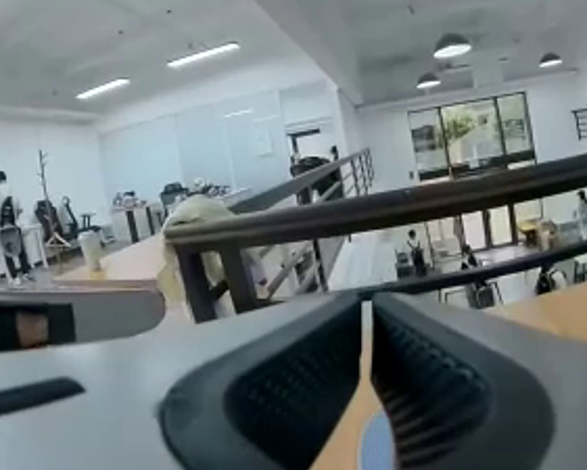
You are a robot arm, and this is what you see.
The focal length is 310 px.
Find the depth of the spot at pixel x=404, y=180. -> Somewhere near 6.342m.
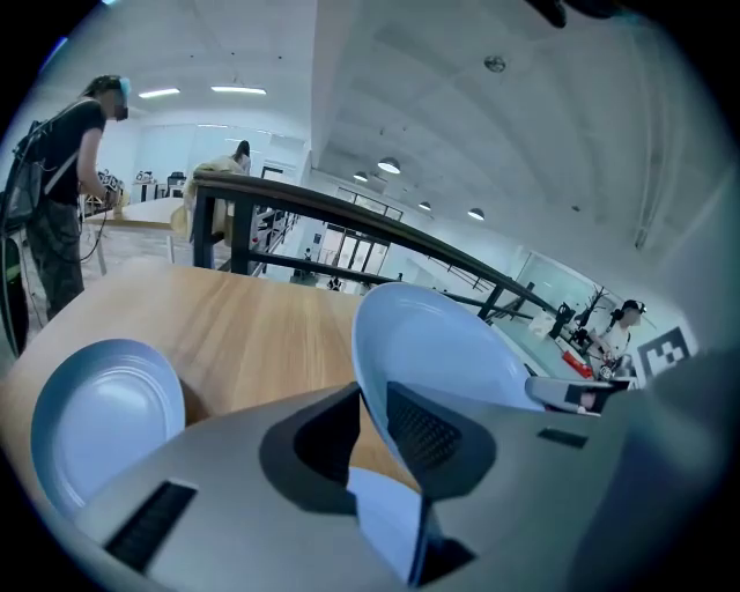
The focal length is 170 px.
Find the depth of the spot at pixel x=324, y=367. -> Somewhere near 0.284m.
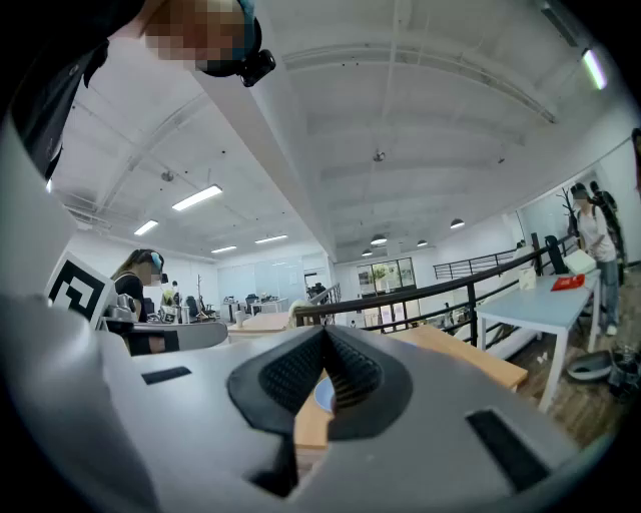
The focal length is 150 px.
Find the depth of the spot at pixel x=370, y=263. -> Somewhere near 6.721m.
